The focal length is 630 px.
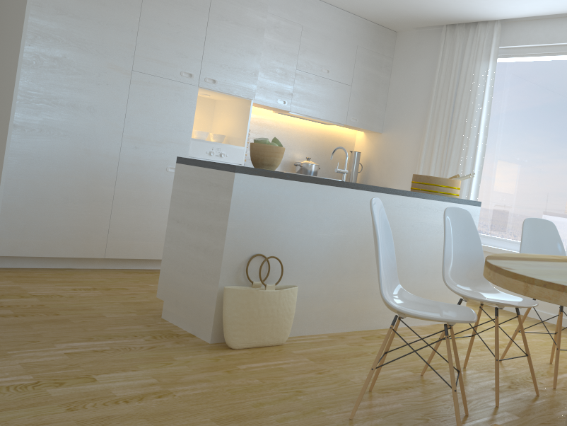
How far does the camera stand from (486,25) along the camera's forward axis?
6.03 metres

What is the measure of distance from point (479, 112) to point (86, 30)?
3.71m

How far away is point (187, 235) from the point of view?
3.59 m

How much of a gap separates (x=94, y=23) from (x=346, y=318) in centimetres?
275

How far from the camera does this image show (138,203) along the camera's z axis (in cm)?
495

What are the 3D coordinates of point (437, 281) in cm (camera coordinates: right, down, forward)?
(114, 50, 463)

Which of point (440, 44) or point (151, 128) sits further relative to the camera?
point (440, 44)

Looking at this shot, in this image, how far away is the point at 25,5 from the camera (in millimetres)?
3298

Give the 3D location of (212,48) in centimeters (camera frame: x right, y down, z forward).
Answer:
(-59, -137, 517)

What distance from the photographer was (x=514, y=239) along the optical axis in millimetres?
5838

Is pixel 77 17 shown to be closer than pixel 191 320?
No

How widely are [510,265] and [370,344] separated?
1.58 metres

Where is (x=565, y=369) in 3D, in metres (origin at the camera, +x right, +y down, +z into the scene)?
(1.75, 0.97, 3.90)

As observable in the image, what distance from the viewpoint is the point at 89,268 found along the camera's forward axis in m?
4.87

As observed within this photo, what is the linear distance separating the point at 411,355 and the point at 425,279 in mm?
946

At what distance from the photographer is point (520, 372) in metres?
3.68

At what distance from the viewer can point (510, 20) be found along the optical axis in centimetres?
588

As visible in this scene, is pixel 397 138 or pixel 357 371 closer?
pixel 357 371

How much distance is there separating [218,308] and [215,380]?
23.2 inches

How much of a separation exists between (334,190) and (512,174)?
2815 mm

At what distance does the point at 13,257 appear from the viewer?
448cm

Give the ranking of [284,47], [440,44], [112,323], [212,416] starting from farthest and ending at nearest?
[440,44], [284,47], [112,323], [212,416]

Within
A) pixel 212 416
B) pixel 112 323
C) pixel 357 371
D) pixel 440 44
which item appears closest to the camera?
pixel 212 416
